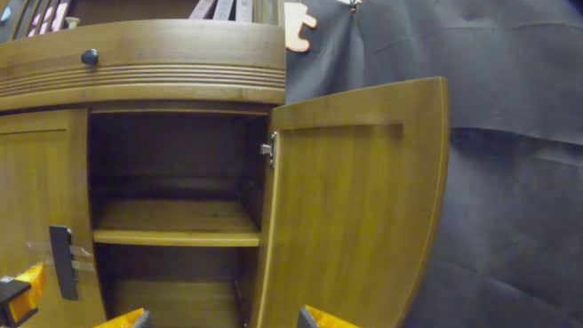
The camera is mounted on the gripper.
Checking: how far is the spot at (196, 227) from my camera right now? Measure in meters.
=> ~0.450 m
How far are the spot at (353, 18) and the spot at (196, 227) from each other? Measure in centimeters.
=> ~131.4 cm
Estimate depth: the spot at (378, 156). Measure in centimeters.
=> ~22.5 cm
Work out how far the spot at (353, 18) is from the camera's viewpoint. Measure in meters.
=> ~1.220 m
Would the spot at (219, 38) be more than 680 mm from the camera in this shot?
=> no
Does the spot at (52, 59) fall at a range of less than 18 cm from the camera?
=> no
